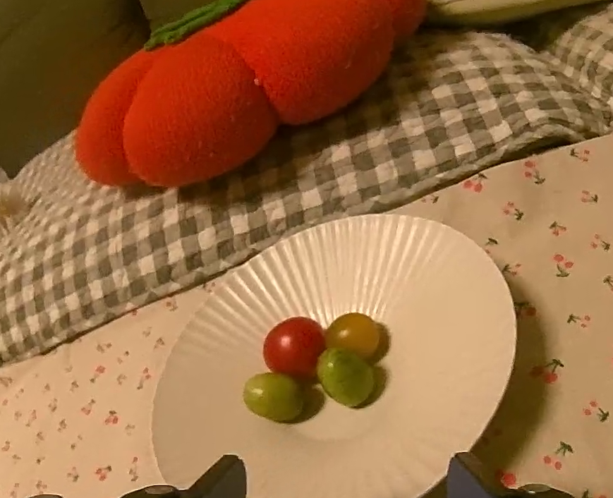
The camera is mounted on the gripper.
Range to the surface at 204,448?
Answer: Roughly 27.5 cm from the viewpoint.
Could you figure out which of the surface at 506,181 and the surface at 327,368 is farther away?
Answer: The surface at 506,181 is further.
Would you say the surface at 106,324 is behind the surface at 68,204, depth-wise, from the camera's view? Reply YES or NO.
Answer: NO
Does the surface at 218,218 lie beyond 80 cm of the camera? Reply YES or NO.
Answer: NO
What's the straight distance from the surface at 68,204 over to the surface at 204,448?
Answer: Around 38.8 cm.
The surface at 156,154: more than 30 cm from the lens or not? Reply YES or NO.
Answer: YES
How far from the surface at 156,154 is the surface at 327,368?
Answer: That's roughly 23.0 cm.
